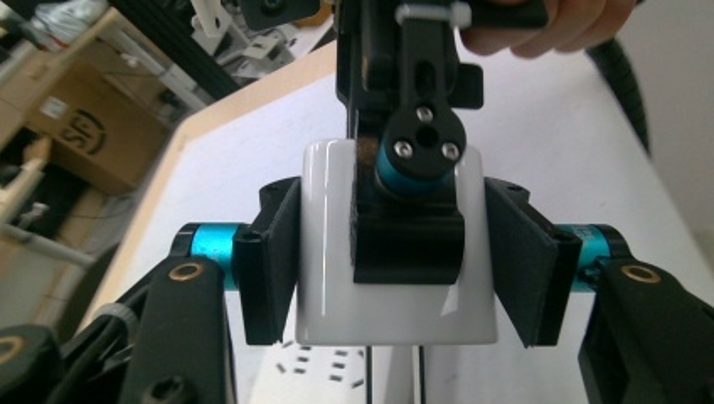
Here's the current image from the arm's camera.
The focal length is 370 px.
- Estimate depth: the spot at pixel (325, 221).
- roughly 0.09 m
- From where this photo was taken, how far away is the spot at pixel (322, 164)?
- roughly 0.09 m
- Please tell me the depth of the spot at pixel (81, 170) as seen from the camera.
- roughly 2.21 m
